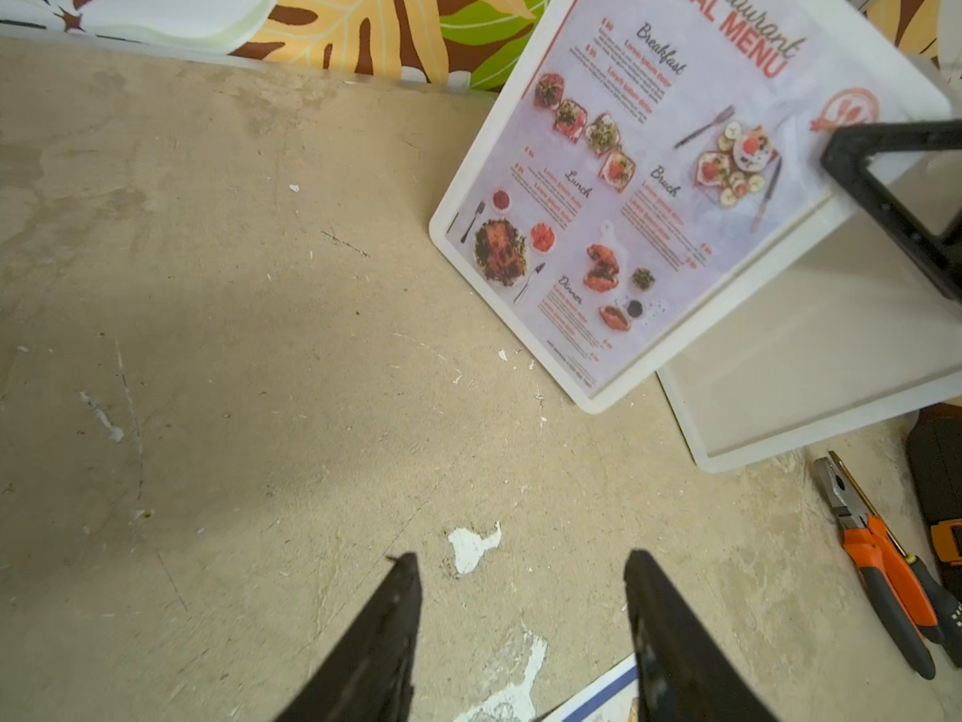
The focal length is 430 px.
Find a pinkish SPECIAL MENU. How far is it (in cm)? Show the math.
Location: (650, 165)
Endpoints: (553, 44), (749, 254)
Size in pixels = sqrt((749 - 553)^2 + (254 - 44)^2) = 287 px
True size ≈ 14.3 cm
Distance = focal length * true size / size in pixels = 430 * 14.3 / 287 = 21.4 cm
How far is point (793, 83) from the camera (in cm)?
18.3
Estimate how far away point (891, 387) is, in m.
0.247
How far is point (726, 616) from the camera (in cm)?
28.2
